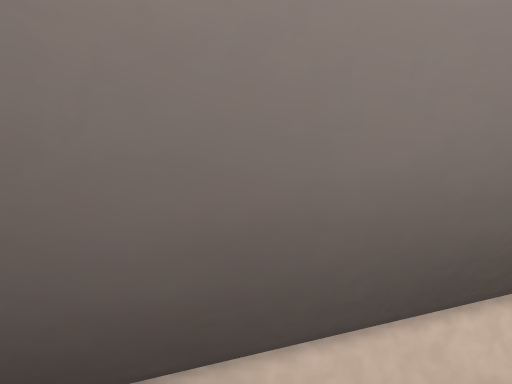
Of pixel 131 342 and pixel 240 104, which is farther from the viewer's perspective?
pixel 131 342

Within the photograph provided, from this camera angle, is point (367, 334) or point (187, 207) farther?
point (367, 334)

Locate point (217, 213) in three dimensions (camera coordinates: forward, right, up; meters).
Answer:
(0.645, -0.051, -0.029)

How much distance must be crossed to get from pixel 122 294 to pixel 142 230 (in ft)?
0.509

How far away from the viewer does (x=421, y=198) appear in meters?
0.749

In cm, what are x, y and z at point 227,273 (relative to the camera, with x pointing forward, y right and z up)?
(76.5, -4.5, -12.9)

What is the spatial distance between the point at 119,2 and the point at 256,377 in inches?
32.45

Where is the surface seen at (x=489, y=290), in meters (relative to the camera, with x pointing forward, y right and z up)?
(1.120, 0.541, -0.228)

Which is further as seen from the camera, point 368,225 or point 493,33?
point 368,225

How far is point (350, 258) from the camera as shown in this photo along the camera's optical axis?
2.733 feet

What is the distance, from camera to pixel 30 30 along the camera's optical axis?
0.400 metres

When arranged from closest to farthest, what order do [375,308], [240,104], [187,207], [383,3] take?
[383,3] → [240,104] → [187,207] → [375,308]

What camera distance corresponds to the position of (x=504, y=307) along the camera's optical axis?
115.2 cm

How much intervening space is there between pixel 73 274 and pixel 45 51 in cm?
34.7

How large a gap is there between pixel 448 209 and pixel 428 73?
0.315 metres

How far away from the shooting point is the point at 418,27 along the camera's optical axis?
1.646ft

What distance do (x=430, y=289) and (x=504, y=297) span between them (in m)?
0.277

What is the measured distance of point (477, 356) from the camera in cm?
106.7

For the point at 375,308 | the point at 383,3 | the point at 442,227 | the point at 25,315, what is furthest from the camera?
the point at 375,308

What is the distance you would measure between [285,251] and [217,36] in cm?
40.1

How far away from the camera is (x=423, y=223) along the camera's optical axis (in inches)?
31.83

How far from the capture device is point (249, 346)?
1.002 meters

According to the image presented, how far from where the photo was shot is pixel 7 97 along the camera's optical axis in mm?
440
